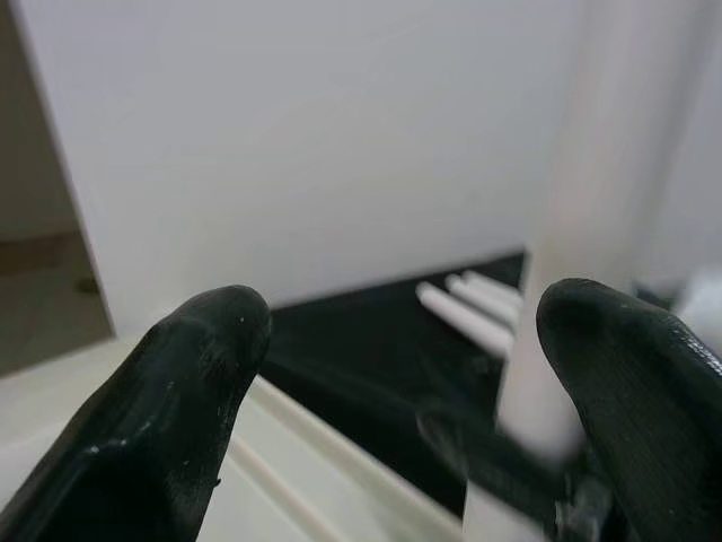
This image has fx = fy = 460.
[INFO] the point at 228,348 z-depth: 78 mm.
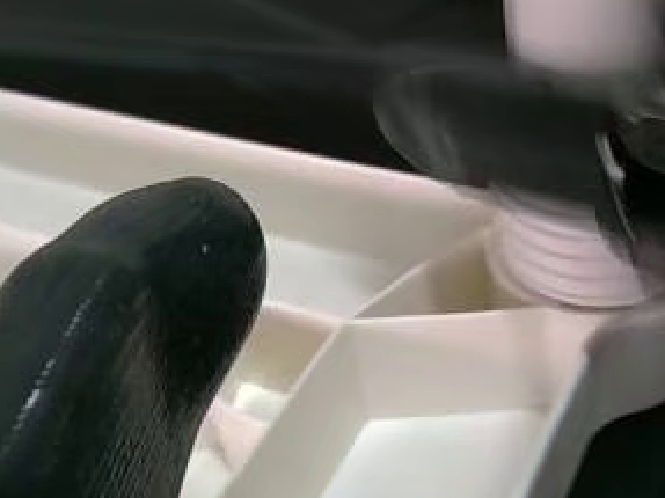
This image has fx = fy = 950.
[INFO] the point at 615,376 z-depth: 205 mm.
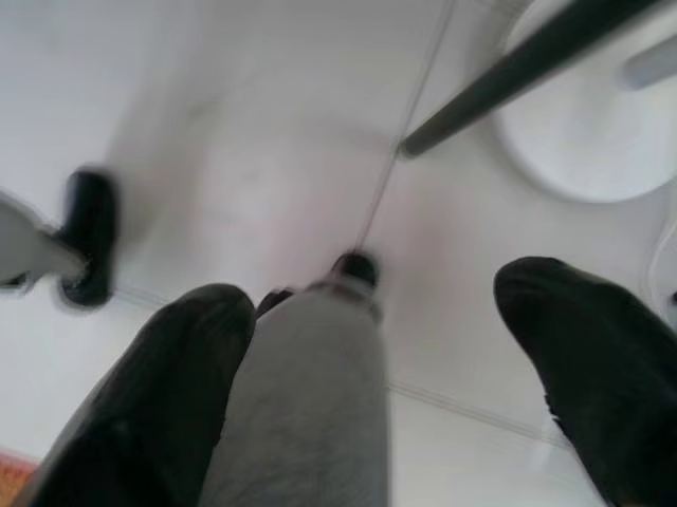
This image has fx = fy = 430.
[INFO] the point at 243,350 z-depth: 93 mm.
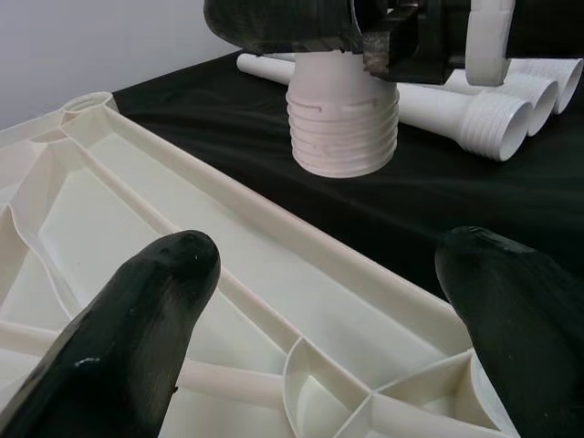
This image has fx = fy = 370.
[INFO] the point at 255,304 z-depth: 189 mm.
